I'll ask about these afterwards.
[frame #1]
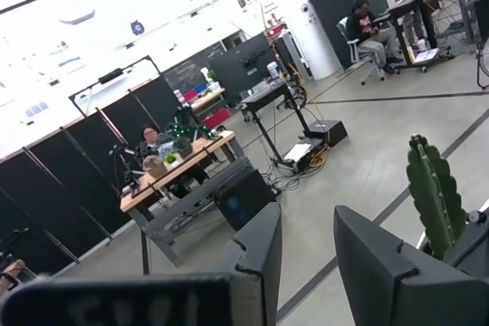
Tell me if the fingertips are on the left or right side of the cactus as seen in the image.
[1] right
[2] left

2

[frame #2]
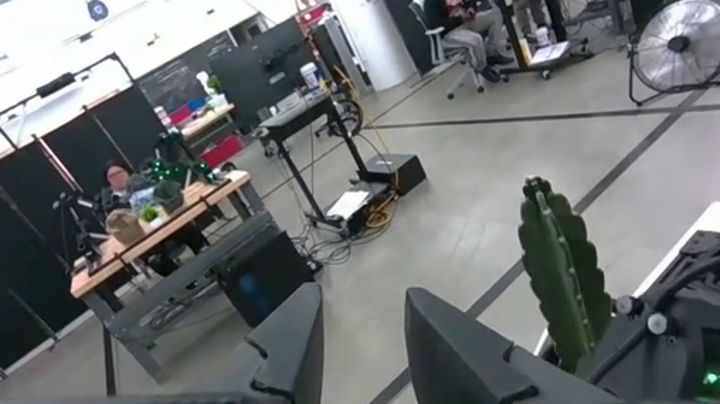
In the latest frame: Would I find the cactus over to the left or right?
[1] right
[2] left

1

